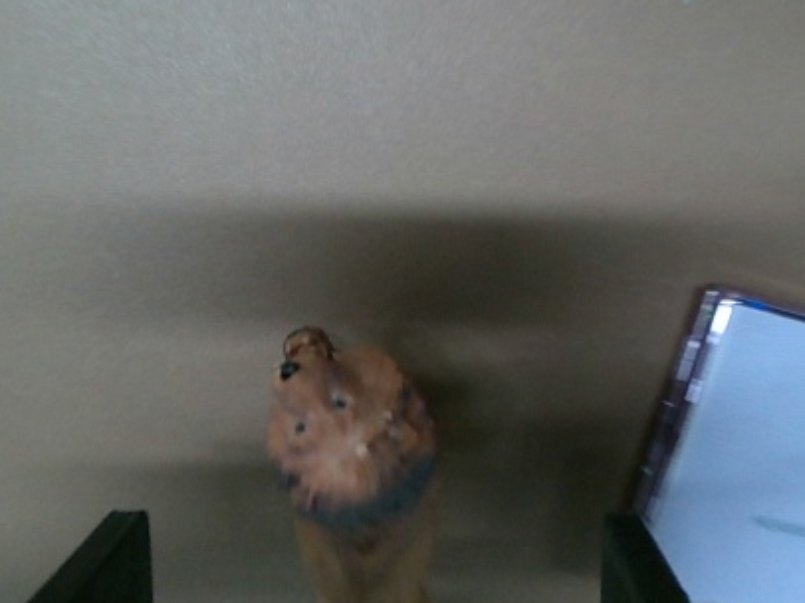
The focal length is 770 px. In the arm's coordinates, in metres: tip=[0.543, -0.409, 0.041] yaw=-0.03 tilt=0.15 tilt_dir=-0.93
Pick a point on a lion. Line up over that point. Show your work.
Lion: at (357, 522)
Spot straight below the gripper: (378, 531)
Offset right in the picture ≈ -0.003 m
Offset up in the picture ≈ 0.013 m
Picture right, in the arm's axes = (cos(yaw), sin(yaw)) = (cos(-0.03), sin(-0.03)) = (1.000, -0.030)
Picture up, in the arm's axes = (-sin(yaw), cos(yaw)) = (0.030, 1.000)
Move = offset right × picture right + offset up × picture up = -0.003 × (1.000, -0.030) + 0.013 × (0.030, 1.000) = (-0.003, 0.013) m
Target = tip + move = (0.543, -0.409) + (-0.003, 0.013) = (0.540, -0.396) m
Length of the move = √((-0.003)² + 0.013²) = 0.013 m
Lined up before the move (within 0.02 m)? 0.013 < 0.02, so yes
